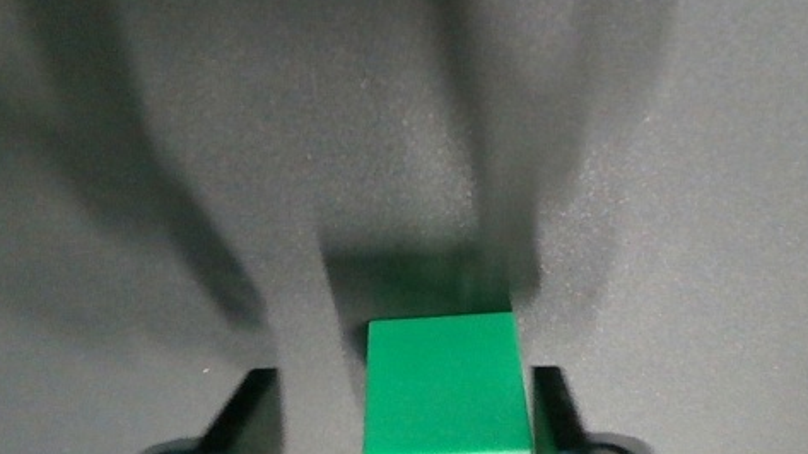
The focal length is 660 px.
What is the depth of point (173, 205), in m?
0.130
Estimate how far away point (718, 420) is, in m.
0.202
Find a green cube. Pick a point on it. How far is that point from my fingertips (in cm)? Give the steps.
Where the fingertips would meet: at (407, 428), depth ≈ 16.4 cm
Green cube: at (446, 413), depth ≈ 14.0 cm
Ahead = object depth - fingertip depth = 14.0 - 16.4 = -2.4 cm
Right of the fingertips ≈ 1.0 cm
Down from the fingertips ≈ -1.2 cm
Distance = sqrt(ahead^2 + right^2 + down^2) = sqrt((-2.4)^2 + 1.0^2 + (-1.2)^2) = 2.9 cm
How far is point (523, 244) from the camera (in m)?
0.143
